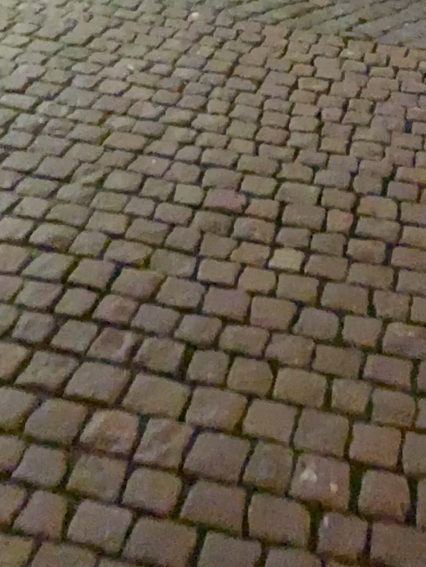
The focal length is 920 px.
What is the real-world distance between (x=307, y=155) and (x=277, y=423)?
1.14 meters

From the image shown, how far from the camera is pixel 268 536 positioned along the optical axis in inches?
60.6

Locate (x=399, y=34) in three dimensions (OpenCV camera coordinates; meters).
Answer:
(0.74, -1.00, 3.60)

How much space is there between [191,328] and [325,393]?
0.34 metres

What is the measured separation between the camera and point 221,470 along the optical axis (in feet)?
5.43

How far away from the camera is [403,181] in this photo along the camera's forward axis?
2.58 meters

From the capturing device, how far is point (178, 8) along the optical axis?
3.68 metres

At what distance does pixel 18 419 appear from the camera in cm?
174

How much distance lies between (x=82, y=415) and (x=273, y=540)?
450mm

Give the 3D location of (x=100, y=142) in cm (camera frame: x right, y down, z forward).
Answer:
(-32, -41, 266)

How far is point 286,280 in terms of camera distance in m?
2.15

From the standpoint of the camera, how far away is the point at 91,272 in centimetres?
213

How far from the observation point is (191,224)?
233 centimetres

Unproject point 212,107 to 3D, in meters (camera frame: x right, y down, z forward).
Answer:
(0.00, -0.56, 2.92)

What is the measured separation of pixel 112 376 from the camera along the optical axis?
186cm
